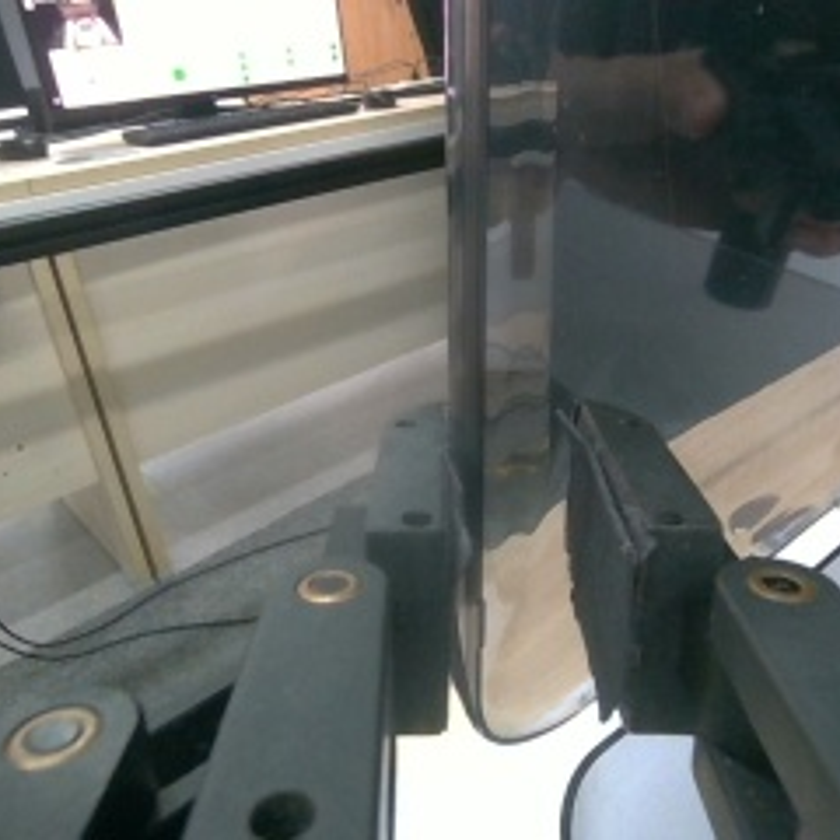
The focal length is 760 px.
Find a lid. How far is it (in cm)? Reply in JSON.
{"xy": [743, 169], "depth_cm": 11.5}
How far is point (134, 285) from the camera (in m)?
1.212
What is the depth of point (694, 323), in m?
0.122
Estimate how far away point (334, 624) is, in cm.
6.5
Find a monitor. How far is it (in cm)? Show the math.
Pixel: (141, 61)
Edge pixels: (36, 64), (344, 64)
Size in pixels = 344 - 36 = 308 px
Real size: about 58.7 cm
Depth = focal length * real size / size in pixels = 760 * 58.7 / 308 = 144.8 cm
